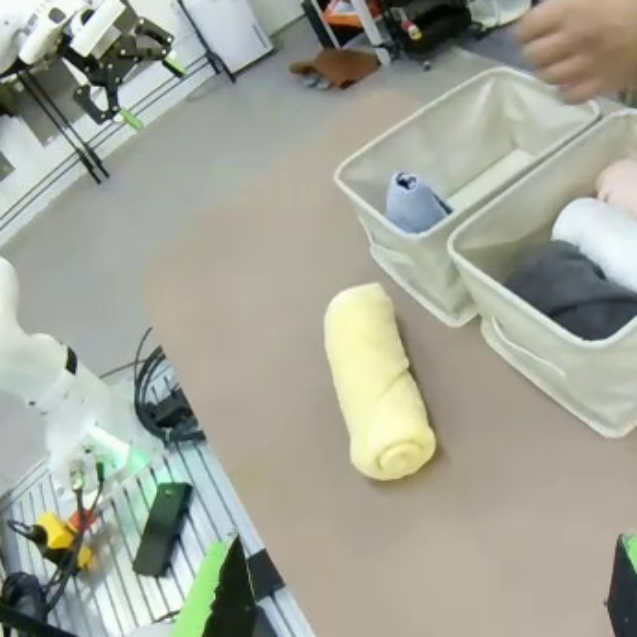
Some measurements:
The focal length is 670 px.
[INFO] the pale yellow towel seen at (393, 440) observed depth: 63 centimeters
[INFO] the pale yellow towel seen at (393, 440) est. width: 8 centimeters
